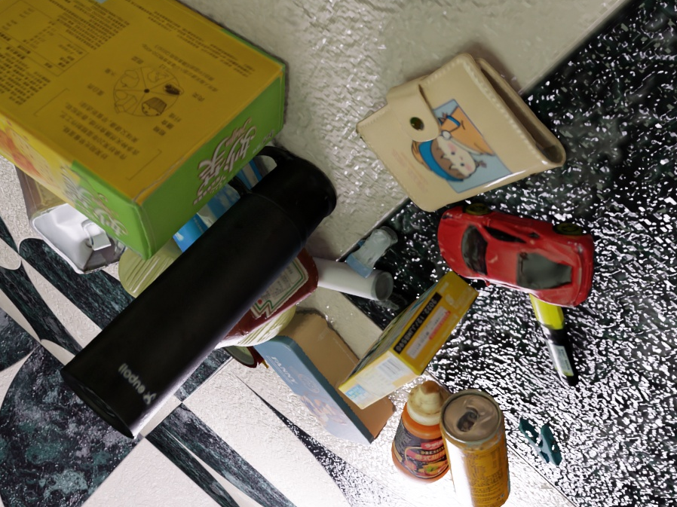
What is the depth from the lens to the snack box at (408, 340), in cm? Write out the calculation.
Opposite edges: (462, 278), (359, 407)
Physical size across the line of sight ≈ 13.6 cm
Size in pixels = sqrt((462 - 359)^2 + (407 - 278)^2) = 165 px
Focal length ≈ 690 px
Depth = focal length * physical size / size in pixels = 690 * 13.6 / 165 = 56.9 cm
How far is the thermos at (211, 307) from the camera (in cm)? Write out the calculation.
Opposite edges: (315, 165), (93, 409)
Physical size across the line of sight ≈ 24.6 cm
Size in pixels = sqrt((315 - 93)^2 + (409 - 165)^2) = 330 px
Depth = focal length * physical size / size in pixels = 690 * 24.6 / 330 = 51.4 cm
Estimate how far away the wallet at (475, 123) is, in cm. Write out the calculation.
Opposite edges: (358, 124), (565, 158)
Physical size across the line of sight ≈ 12.6 cm
Size in pixels = sqrt((565 - 358)^2 + (158 - 124)^2) = 210 px
Depth = focal length * physical size / size in pixels = 690 * 12.6 / 210 = 41.4 cm
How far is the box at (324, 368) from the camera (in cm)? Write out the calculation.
Opposite edges: (284, 327), (378, 435)
Physical size across the line of sight ≈ 16.1 cm
Size in pixels = sqrt((378 - 284)^2 + (435 - 327)^2) = 143 px
Depth = focal length * physical size / size in pixels = 690 * 16.1 / 143 = 77.7 cm
